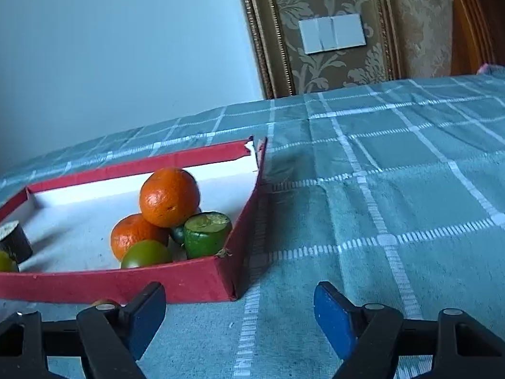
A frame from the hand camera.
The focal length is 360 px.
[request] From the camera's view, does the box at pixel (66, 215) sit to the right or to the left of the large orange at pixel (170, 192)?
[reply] left
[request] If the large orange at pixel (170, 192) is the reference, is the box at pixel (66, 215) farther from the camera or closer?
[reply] farther
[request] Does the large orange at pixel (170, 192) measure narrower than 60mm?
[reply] yes
